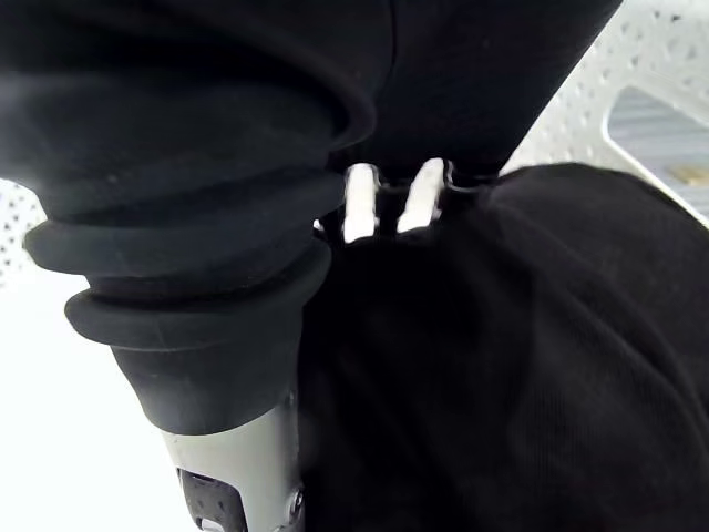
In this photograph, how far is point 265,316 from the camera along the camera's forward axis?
0.066 metres

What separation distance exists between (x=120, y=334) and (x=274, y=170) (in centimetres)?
4.0

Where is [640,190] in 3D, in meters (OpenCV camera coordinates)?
(0.142, -0.043, 0.161)

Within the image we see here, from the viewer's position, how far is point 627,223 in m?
0.144

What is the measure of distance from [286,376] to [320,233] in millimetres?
58

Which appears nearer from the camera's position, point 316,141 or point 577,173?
point 316,141

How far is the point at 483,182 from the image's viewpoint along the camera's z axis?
11.8 cm

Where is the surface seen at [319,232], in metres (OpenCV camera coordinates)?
(-0.010, -0.017, 0.123)

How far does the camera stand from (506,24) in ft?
0.232

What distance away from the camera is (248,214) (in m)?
0.056

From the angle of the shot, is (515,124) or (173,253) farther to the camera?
(515,124)

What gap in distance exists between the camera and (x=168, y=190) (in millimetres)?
51

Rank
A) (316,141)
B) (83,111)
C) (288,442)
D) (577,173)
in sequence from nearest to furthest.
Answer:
(83,111)
(316,141)
(288,442)
(577,173)

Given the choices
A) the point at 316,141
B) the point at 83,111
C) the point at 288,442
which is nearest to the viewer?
the point at 83,111

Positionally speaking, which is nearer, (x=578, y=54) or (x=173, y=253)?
(x=173, y=253)

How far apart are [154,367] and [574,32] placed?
11.6 centimetres

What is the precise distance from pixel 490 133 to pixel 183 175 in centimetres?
8.4

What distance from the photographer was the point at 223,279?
61 mm

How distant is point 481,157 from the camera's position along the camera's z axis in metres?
0.104

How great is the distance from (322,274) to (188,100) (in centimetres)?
4.2

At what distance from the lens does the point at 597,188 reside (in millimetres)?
162

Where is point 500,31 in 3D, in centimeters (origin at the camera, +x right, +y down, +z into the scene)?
(3.3, -5.3, 7.2)
